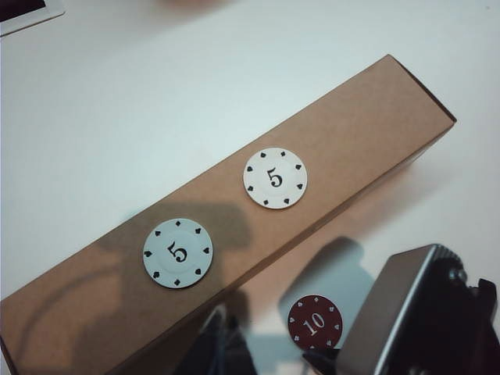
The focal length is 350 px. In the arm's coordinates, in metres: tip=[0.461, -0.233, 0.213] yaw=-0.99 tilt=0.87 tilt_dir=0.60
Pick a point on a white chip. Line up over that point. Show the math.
White chip: pixel (177, 251)
Where the gripper would land: (247, 327)
Offset right in the image ≈ -0.037 m
Offset up in the image ≈ 0.039 m
Image right, in the arm's axes = (cos(yaw), sin(yaw)) = (cos(-0.99), sin(-0.99)) = (0.549, -0.836)
Image up, in the arm's axes = (-sin(yaw), cos(yaw)) = (0.836, 0.549)
Move = offset right × image right + offset up × image up = -0.037 × (0.549, -0.836) + 0.039 × (0.836, 0.549) = (0.012, 0.052) m
Goal = tip + move = (0.461, -0.233) + (0.012, 0.052) = (0.473, -0.181) m
Length of the move = √(0.012² + 0.052²) = 0.053 m
Lined up already (within 0.02 m)? 0.053 ≥ 0.02, so no
